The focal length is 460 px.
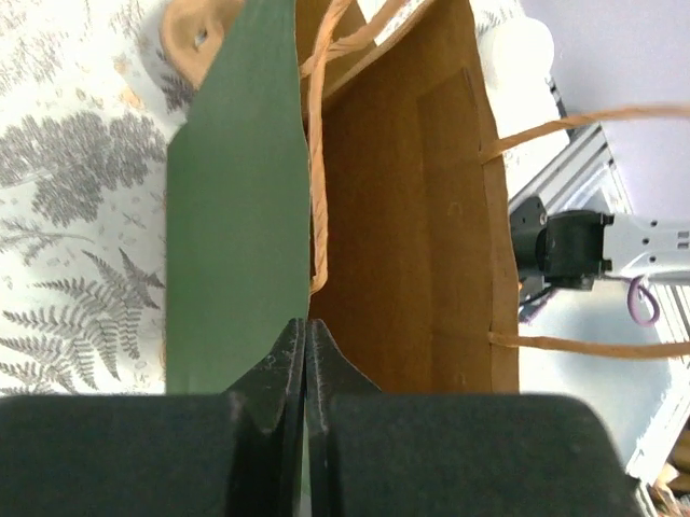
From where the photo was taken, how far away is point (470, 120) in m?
0.203

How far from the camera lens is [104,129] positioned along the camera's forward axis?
37.3cm

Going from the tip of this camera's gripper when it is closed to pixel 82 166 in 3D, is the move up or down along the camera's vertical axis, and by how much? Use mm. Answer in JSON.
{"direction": "up", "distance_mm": 95}

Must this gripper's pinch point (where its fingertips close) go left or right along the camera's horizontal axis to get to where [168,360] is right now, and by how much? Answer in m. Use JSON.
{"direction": "left", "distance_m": 0.139}

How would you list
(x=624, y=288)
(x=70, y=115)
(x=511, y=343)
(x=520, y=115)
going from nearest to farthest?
1. (x=511, y=343)
2. (x=70, y=115)
3. (x=520, y=115)
4. (x=624, y=288)

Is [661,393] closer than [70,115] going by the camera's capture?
No

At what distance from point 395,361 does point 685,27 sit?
671mm

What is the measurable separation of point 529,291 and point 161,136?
1.662 ft

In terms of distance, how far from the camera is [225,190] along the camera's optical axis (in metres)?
0.234

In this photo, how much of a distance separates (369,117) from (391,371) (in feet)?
0.476

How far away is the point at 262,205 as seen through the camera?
0.186 m

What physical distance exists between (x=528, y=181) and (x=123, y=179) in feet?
1.761

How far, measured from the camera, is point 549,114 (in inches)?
27.81

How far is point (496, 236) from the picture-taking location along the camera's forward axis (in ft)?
0.636

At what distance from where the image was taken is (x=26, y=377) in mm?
337

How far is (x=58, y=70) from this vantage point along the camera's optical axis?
35.6 cm

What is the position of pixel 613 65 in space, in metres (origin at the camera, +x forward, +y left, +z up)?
(0.712, -0.398, 0.287)

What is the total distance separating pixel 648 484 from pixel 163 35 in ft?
3.270

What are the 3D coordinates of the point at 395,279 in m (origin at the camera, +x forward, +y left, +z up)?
(0.253, -0.027, -0.011)

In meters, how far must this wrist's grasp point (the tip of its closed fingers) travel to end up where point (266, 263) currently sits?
0.039

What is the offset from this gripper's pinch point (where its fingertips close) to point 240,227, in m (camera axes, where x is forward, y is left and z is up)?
(0.062, 0.036, 0.034)

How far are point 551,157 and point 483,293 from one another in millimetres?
587

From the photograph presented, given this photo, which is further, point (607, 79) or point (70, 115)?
point (607, 79)

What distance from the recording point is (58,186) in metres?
0.353

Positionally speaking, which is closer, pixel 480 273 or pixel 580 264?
pixel 480 273

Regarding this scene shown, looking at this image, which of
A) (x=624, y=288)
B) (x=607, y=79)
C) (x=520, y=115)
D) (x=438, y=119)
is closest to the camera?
(x=438, y=119)

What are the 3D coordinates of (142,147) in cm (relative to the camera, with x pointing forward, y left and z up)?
(39.0, 17.5, 9.6)
